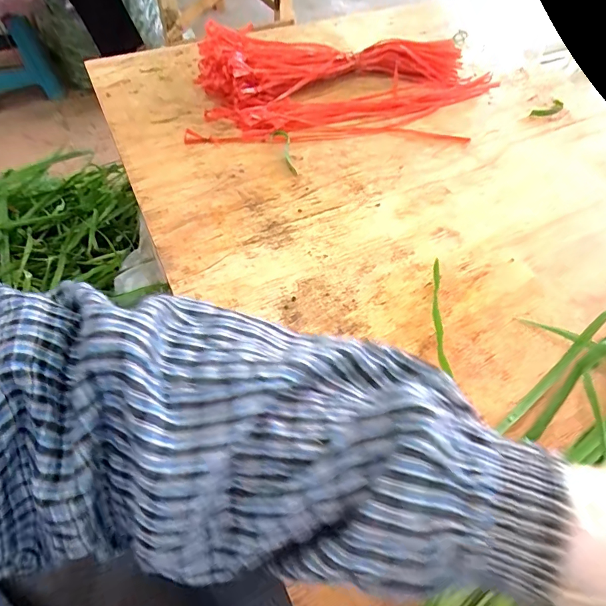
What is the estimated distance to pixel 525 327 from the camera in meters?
0.336

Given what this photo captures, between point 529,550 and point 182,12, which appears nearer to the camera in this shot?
point 529,550

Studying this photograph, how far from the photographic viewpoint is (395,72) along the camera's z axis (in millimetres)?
540

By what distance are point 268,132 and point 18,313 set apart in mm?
373

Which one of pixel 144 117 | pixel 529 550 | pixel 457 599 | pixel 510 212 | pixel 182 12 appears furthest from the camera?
pixel 182 12

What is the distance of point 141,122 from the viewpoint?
46.6cm

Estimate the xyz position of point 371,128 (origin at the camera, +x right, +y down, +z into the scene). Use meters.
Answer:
(0.082, -0.207, 0.486)

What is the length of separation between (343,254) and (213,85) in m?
0.276

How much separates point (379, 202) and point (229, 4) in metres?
1.202

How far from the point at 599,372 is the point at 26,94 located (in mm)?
1427

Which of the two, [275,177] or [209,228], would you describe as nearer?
[209,228]

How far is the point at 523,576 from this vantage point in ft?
0.411

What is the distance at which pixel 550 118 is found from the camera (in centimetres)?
51.8

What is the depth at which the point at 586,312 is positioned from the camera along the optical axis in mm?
345

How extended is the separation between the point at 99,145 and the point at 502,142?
3.630 feet

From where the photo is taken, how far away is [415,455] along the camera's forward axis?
12.8 cm

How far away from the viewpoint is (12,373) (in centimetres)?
13.7

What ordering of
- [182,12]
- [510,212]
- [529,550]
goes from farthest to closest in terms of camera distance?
[182,12] → [510,212] → [529,550]

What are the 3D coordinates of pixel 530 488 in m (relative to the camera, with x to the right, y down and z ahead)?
(0.071, 0.058, 0.127)

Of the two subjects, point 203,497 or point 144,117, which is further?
point 144,117

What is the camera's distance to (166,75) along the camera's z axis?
53.7 cm

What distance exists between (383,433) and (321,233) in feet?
0.891

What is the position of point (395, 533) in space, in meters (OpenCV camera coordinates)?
(0.029, 0.071, 0.126)
